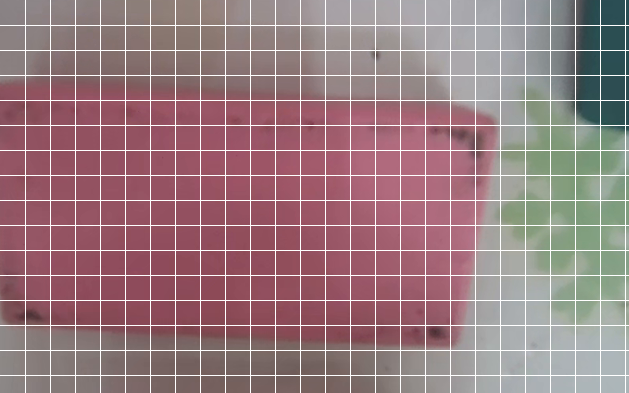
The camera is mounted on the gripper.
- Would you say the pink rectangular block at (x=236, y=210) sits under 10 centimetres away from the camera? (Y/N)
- Y.
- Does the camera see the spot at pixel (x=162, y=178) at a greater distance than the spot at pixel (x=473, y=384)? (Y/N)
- N.
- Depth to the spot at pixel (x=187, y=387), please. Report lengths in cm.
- Maybe 8.6 centimetres.
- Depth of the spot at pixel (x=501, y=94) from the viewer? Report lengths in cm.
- Looks like 7.9 centimetres.
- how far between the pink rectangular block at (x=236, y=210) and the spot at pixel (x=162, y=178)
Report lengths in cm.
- It's about 1.0 centimetres.
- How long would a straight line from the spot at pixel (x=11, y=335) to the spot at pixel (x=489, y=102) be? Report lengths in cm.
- roughly 8.1 centimetres
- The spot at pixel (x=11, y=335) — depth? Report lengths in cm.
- 8.2 centimetres.
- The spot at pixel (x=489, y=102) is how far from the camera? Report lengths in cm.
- Depth: 7.9 centimetres.
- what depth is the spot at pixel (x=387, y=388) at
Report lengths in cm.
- 8.9 centimetres or so.
